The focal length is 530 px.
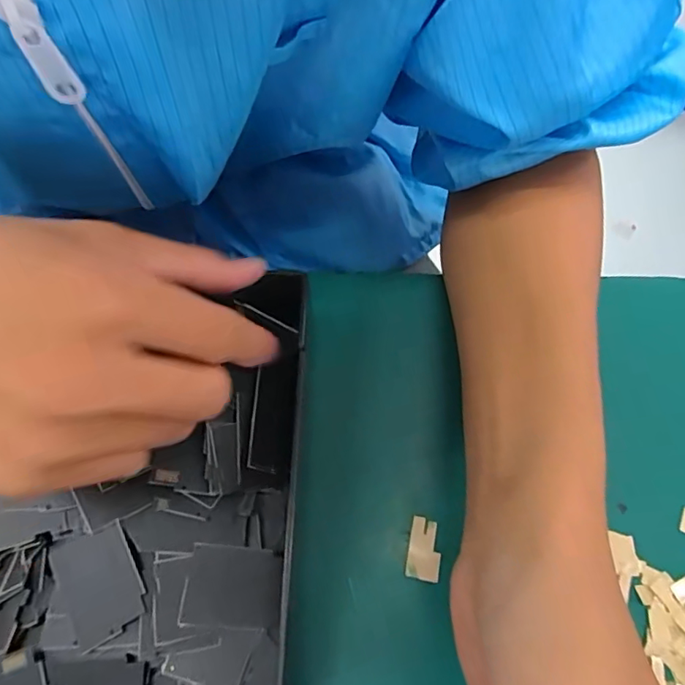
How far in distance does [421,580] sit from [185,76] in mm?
233

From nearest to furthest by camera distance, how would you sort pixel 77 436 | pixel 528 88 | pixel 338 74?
pixel 77 436 < pixel 528 88 < pixel 338 74

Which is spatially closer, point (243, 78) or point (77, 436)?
point (77, 436)

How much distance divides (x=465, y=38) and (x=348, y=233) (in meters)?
0.179

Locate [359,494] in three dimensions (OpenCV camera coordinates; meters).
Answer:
(0.009, 0.076, 0.263)

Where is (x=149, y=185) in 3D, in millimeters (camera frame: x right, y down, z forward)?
(-84, -69, 238)

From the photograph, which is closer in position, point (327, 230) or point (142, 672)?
point (142, 672)

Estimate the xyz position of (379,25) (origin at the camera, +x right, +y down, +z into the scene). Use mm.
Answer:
(16, -128, 213)

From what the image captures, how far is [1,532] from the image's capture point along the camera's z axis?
229 millimetres

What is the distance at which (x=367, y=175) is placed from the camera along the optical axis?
1.221 feet

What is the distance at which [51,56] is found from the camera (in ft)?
0.528

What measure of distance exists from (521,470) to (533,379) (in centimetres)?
3.8

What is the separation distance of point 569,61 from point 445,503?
7.81 inches

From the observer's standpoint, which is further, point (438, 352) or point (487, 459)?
point (438, 352)

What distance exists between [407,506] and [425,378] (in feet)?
0.223

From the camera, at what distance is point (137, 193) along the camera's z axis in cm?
24.4

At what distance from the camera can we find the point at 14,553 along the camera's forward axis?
0.763ft

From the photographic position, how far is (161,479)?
228 millimetres

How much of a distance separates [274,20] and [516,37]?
0.088 metres

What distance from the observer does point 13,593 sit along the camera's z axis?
0.742 feet

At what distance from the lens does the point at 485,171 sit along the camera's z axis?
0.242 meters

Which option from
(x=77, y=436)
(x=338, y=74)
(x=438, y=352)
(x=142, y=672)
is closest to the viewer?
(x=77, y=436)

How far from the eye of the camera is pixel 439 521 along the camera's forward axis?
0.831ft
